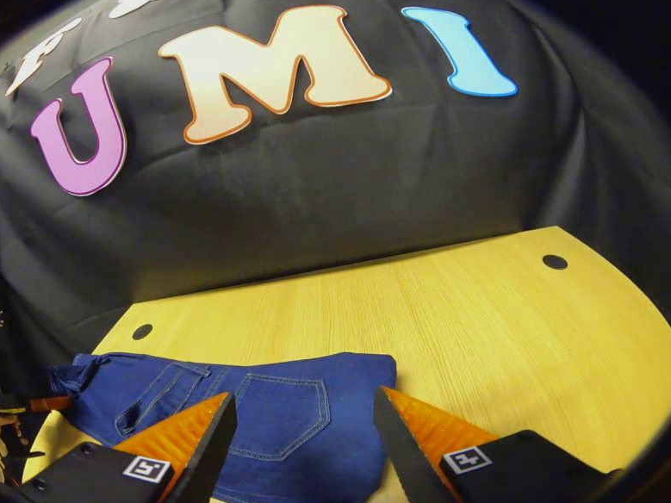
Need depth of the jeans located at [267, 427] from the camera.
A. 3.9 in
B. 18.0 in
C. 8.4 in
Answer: C
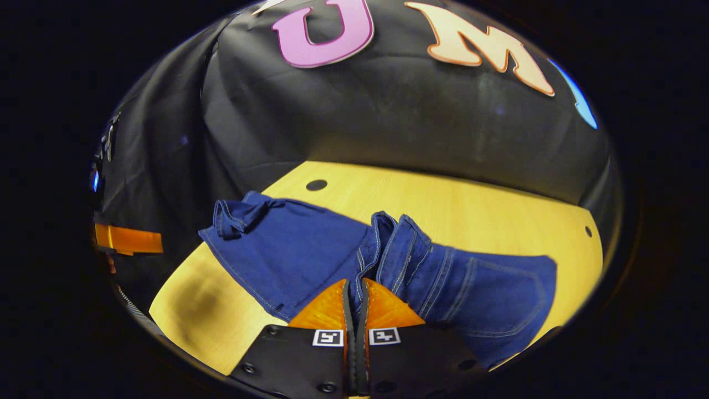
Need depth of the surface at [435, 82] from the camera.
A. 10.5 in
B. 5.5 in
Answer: A
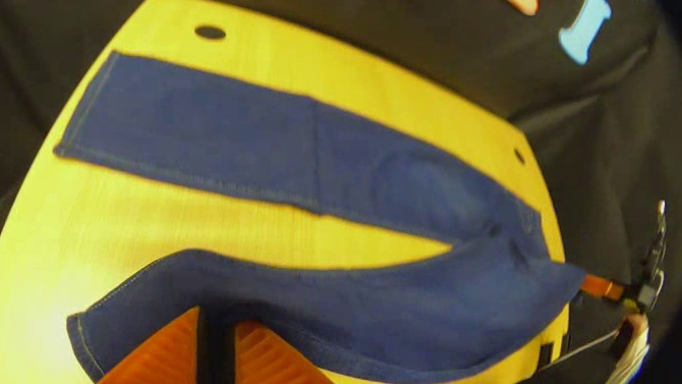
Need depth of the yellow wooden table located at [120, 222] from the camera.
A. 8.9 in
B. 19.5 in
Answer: A
